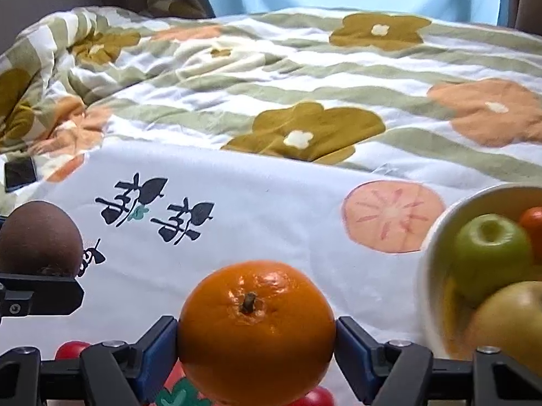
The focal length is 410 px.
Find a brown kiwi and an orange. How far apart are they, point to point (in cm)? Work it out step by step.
Brown kiwi: at (38, 240), depth: about 17.1 cm
Orange: at (255, 329), depth: about 11.8 cm
Difference in the image plane: about 10.2 cm
Depth difference = 17.1 - 11.8 = 5.3 cm
Distance = sqrt(difference in the image plane^2 + depth difference^2) = sqrt(10.2^2 + 5.3^2) = 11.5 cm
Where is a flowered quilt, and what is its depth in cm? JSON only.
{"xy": [441, 103], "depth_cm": 71.5}
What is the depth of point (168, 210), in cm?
35.2
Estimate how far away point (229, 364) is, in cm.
11.7
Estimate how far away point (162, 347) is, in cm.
11.1
